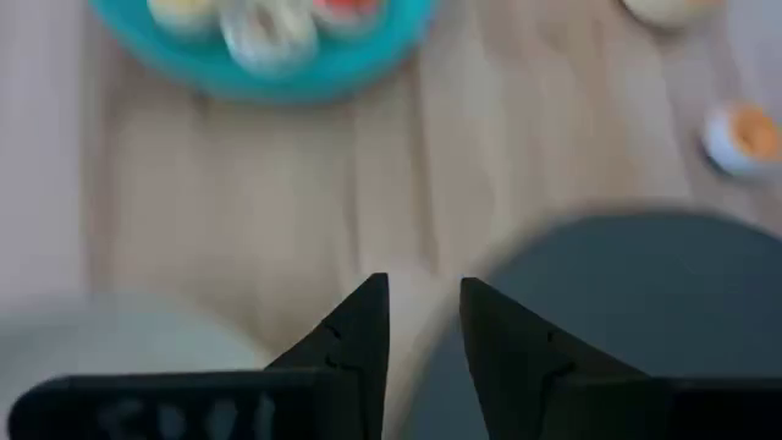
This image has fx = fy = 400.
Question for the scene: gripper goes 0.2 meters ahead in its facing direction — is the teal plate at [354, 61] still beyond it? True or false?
false
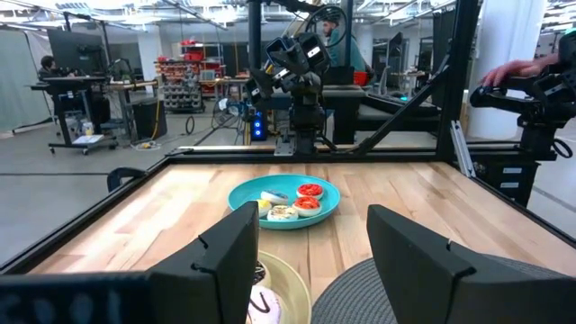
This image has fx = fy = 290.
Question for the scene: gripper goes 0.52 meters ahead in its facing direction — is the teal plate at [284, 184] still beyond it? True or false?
false
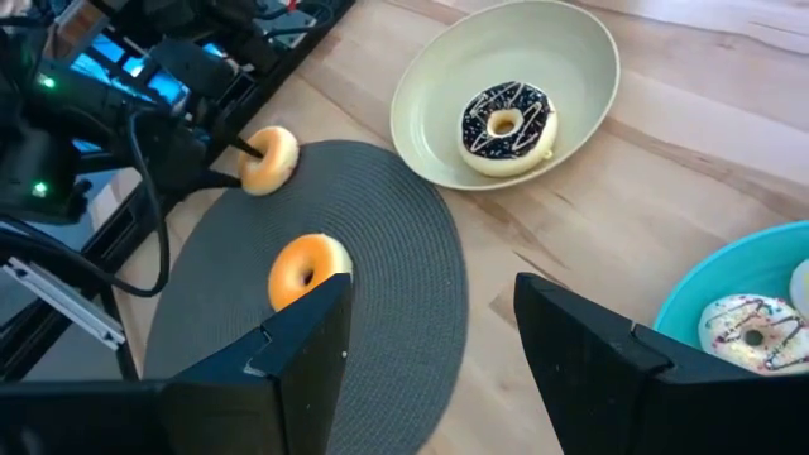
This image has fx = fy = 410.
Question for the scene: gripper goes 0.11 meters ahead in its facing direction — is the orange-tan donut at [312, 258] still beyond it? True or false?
true
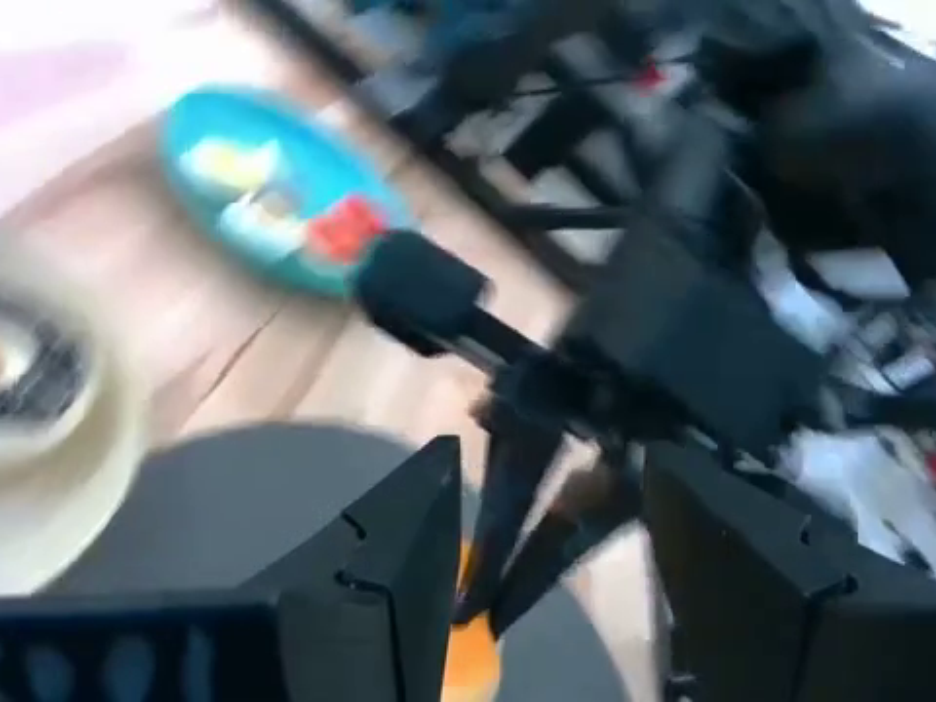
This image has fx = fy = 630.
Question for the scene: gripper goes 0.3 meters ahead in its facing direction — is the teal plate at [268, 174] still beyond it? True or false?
true
